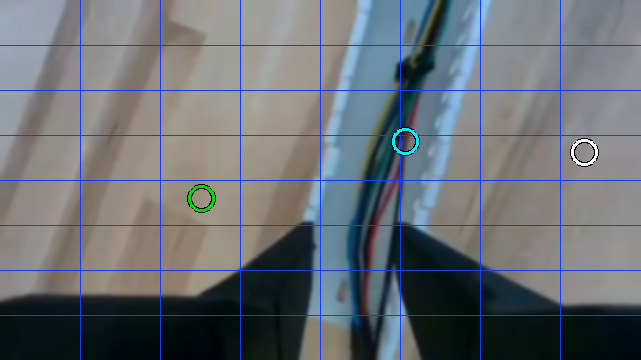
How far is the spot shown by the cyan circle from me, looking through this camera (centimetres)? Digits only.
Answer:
19.3
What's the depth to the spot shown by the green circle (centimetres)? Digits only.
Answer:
20.3
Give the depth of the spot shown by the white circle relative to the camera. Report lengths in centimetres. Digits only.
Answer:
19.1
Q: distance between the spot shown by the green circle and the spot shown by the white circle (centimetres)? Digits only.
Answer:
23.3
